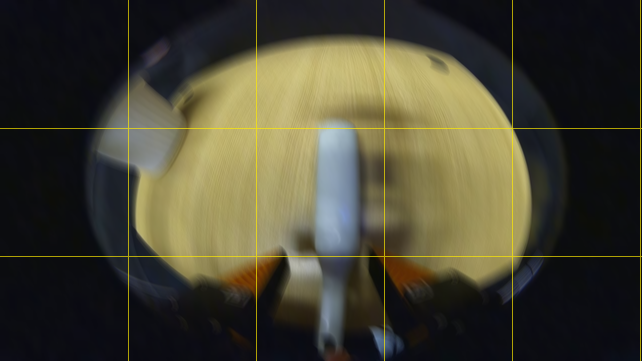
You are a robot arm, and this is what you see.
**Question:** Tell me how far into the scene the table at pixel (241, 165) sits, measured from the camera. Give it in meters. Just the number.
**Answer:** 0.186

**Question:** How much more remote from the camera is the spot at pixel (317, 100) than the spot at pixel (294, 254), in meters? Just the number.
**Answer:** 0.040

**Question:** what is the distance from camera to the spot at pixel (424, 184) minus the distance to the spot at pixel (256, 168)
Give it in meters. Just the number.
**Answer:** -0.036

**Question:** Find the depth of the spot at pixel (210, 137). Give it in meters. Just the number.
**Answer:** 0.211

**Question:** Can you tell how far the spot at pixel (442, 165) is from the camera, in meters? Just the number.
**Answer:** 0.145

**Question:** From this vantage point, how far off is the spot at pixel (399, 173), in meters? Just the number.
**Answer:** 0.153

